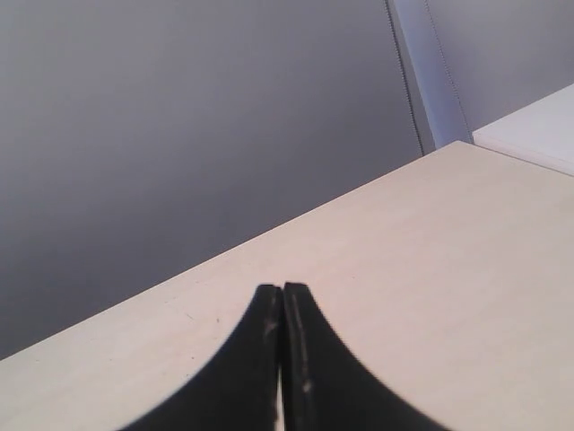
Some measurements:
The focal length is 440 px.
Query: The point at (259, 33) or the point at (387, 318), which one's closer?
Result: The point at (387, 318)
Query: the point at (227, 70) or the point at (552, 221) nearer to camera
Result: The point at (552, 221)
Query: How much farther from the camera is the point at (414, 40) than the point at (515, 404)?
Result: 64.8 centimetres
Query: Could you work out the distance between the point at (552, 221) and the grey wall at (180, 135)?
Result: 67.8 centimetres
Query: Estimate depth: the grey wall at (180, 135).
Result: 90.3 centimetres
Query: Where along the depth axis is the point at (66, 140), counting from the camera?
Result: 84.9 centimetres
